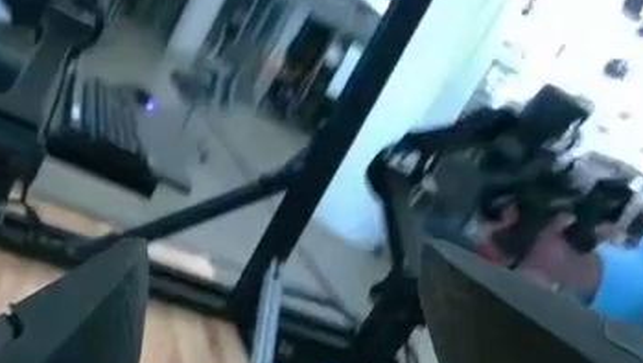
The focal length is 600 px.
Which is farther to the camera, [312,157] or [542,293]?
[312,157]

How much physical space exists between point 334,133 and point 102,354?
63.7cm

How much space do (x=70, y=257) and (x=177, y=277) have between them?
6.13 inches

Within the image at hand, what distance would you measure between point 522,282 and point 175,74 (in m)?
4.223

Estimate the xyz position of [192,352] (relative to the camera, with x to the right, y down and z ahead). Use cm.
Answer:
(-15.1, 19.8, 68.3)

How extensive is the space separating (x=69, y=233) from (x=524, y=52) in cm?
352.4

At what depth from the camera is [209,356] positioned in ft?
2.295

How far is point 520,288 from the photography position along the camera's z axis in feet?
0.294

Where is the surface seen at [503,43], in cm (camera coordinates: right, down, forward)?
(107.5, -83.6, 375.8)

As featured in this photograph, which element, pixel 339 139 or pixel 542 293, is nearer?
pixel 542 293

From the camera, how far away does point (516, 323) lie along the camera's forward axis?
0.082m

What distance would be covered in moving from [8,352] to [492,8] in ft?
12.891

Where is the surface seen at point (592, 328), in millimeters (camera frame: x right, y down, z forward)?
(32, 18, 78)

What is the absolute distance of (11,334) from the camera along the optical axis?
0.065 meters

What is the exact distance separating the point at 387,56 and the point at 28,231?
1.547 ft

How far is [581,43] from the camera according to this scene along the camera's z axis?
12.492 ft

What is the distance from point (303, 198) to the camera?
736 millimetres

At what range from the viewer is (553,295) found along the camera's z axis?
89 mm

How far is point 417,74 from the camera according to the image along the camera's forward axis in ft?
12.335

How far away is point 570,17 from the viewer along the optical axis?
3.761 meters
